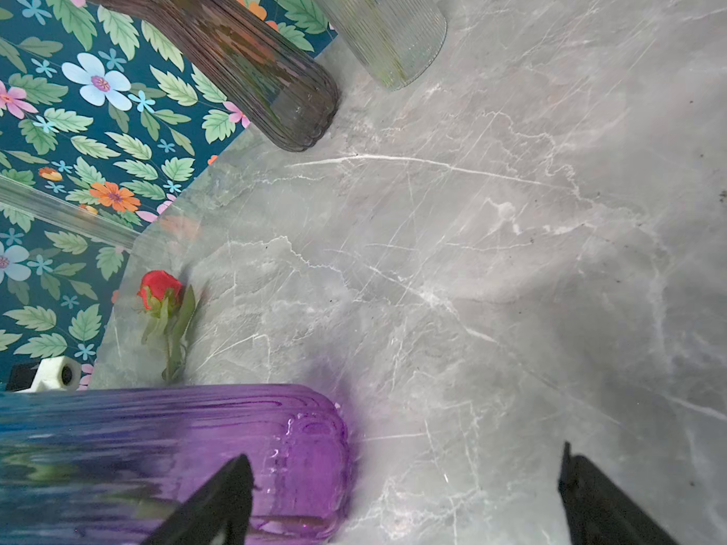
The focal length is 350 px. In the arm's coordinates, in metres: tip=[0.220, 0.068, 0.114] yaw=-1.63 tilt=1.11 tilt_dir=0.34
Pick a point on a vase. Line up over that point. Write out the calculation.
Vase: at (267, 76)
Spot straight below the gripper: (541, 476)
Offset right in the picture ≈ -0.183 m
Offset up in the picture ≈ 0.341 m
Picture right, in the arm's axes = (cos(yaw), sin(yaw)) = (cos(-1.63), sin(-1.63)) = (-0.059, -0.998)
Picture up, in the arm's axes = (-sin(yaw), cos(yaw)) = (0.998, -0.059)
Move = offset right · picture right + offset up · picture up = -0.183 · (-0.059, -0.998) + 0.341 · (0.998, -0.059) = (0.351, 0.163) m
New position = tip + move = (0.220, 0.068) + (0.351, 0.163) = (0.571, 0.231) m
Distance to move = √(0.351² + 0.163²) = 0.387 m
Already lined up (within 0.02 m)? 0.387 ≥ 0.02, so no
